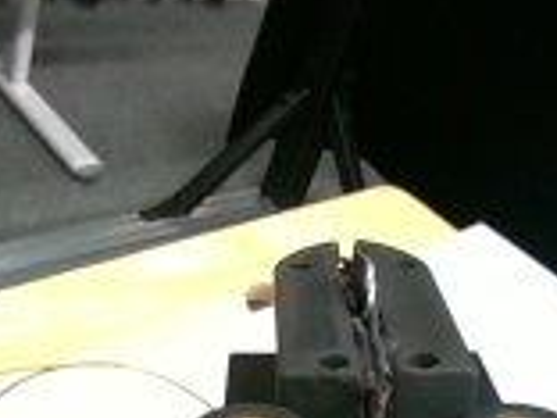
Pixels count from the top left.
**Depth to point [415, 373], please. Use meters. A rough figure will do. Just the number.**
0.08

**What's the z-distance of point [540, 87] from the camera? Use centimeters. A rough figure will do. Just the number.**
135

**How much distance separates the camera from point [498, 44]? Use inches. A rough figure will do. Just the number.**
55

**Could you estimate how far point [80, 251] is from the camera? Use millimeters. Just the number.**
1448

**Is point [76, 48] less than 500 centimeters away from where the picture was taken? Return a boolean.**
True

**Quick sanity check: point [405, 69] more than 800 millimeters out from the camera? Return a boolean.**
True

